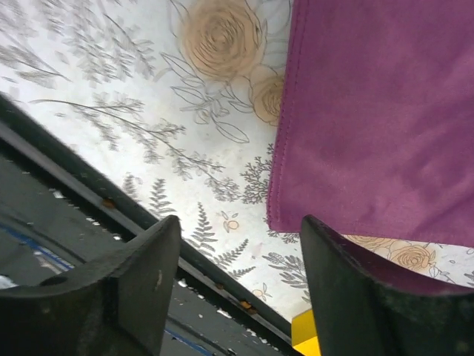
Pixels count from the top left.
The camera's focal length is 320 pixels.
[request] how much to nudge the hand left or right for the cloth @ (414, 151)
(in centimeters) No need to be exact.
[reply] right: 10 cm
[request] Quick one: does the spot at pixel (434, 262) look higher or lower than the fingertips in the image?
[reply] lower
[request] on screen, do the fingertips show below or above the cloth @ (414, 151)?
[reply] below
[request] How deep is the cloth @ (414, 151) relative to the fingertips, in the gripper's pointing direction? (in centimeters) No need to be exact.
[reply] 4 cm
